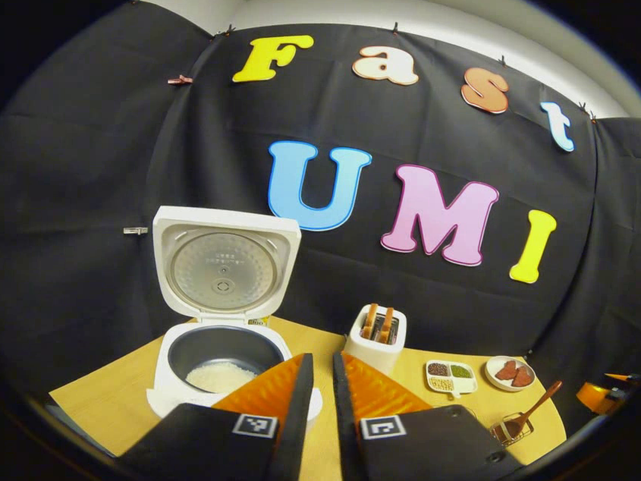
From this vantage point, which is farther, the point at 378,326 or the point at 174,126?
the point at 174,126

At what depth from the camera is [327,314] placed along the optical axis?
747 millimetres

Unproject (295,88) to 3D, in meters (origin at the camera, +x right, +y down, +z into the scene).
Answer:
(-0.090, -0.608, 0.694)

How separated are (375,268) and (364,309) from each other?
0.559 feet

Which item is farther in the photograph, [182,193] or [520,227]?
[182,193]

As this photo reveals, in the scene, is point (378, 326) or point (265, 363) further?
point (378, 326)

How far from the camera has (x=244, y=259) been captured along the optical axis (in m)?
0.418

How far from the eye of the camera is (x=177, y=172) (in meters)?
0.783

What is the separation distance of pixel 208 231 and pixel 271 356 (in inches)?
10.94

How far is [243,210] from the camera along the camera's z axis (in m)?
0.772

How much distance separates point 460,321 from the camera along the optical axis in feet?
2.159

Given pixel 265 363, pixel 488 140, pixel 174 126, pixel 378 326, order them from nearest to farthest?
1. pixel 265 363
2. pixel 378 326
3. pixel 488 140
4. pixel 174 126

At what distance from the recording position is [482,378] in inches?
18.84

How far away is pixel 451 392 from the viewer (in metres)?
0.428

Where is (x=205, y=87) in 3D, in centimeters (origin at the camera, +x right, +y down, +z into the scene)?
(-47.1, -71.0, 71.7)

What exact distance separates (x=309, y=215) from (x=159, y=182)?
61.8 cm

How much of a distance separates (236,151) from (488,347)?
47.68 inches

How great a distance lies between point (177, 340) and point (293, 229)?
313 mm

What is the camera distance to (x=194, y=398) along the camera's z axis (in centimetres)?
22.5

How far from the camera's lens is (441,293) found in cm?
66.6

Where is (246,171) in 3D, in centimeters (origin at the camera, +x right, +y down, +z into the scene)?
(-25.2, -26.8, 76.6)

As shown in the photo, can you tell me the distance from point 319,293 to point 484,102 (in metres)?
0.925

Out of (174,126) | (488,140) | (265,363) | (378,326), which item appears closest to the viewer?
(265,363)
